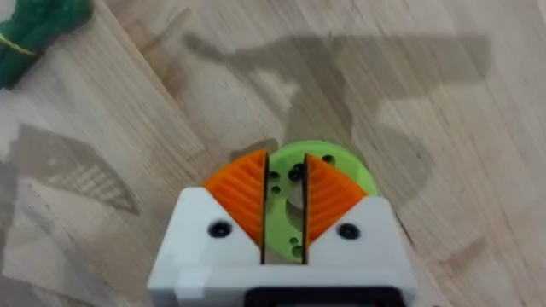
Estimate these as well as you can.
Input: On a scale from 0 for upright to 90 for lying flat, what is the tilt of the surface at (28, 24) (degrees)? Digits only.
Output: 46
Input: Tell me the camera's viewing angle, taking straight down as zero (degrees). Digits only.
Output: 13
